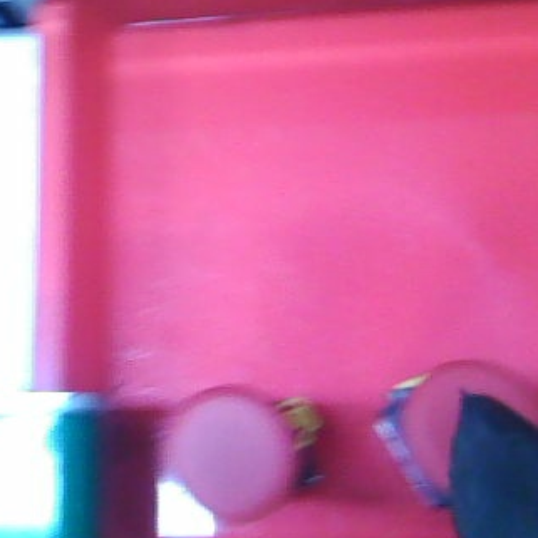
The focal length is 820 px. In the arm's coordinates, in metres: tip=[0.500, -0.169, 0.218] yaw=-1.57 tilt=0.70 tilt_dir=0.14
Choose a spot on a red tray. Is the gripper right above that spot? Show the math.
Red tray: at (331, 188)
Spot straight below the gripper: (254, 497)
Error right in the image ≈ 0.030 m
Error up in the image ≈ 0.116 m
Image right, in the arm's axes = (cos(yaw), sin(yaw)) = (cos(-1.57), sin(-1.57)) = (0.001, -1.000)
Image up, in the arm's axes = (-sin(yaw), cos(yaw)) = (1.000, 0.001)
Move = error right * image right + error up * image up = 0.030 * (0.001, -1.000) + 0.116 * (1.000, 0.001) = (0.116, -0.030) m
New position = tip + move = (0.500, -0.169) + (0.116, -0.030) = (0.616, -0.199) m
Length of the move = sqrt(0.116^2 + (-0.030)^2) = 0.120 m
Lined up (within 0.02 m)? 0.120 >= 0.02, so no
